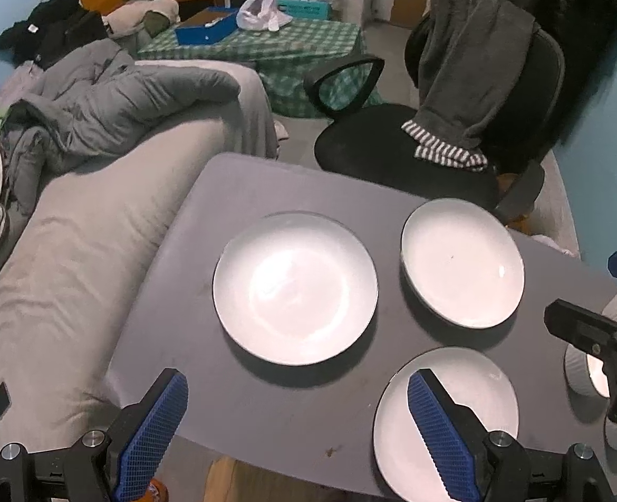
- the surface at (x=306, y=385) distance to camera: 33 cm
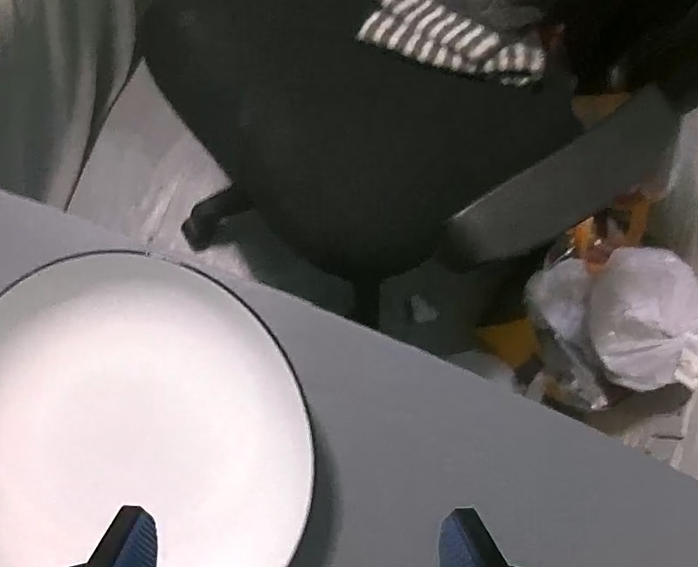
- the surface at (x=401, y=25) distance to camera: 54 cm
